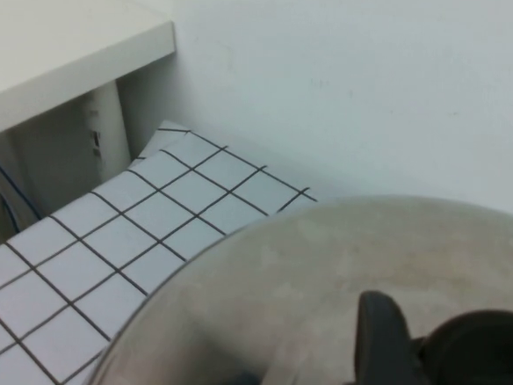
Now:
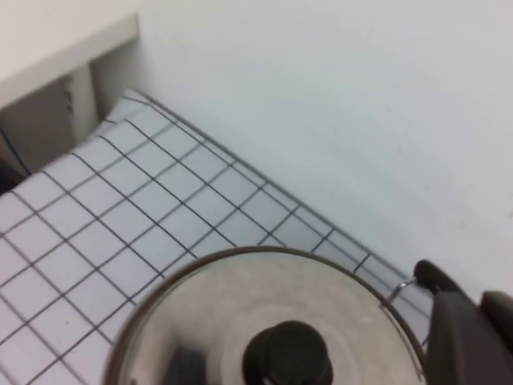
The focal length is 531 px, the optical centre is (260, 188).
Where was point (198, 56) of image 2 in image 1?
[247, 58]
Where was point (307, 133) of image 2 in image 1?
[409, 129]
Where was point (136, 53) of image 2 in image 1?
[173, 74]
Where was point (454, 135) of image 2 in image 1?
out of view
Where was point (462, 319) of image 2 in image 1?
on the gripper
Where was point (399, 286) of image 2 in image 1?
out of view
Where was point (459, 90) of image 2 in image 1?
out of view
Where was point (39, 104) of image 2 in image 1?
[66, 159]
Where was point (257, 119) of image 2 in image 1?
[332, 126]
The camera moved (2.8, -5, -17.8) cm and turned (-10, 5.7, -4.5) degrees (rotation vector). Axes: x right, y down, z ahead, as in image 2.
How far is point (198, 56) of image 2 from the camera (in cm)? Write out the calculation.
In image 1: (247, 58)
Lens distortion: small
With the camera's turn undone = (247, 58) rotated by (10, -5.7, 4.5) degrees = (206, -50)
Disparity in y = -50 - 56 = -106 px
Pixels from centre = -50 - 188 = -238 px
Depth = (focal length * move down - pixels from centre * move ahead) / disparity = (531 * (-5) - (-238) * (-17.8)) / (-106) = (-2655 - 4236.4) / (-106) = -6891.4 / (-106) = 65.0 cm
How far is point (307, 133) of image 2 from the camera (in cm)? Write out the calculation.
In image 1: (409, 129)
Lens distortion: small
With the camera's turn undone = (409, 129) rotated by (10, -5.7, 4.5) degrees = (365, 45)
Disparity in y = 45 - 133 = -88 px
Pixels from centre = 45 - 188 = -143 px
Depth = (focal length * move down - pixels from centre * move ahead) / disparity = (531 * (-5) - (-143) * (-17.8)) / (-88) = (-2655 - 2545.4) / (-88) = -5200.4 / (-88) = 59.1 cm
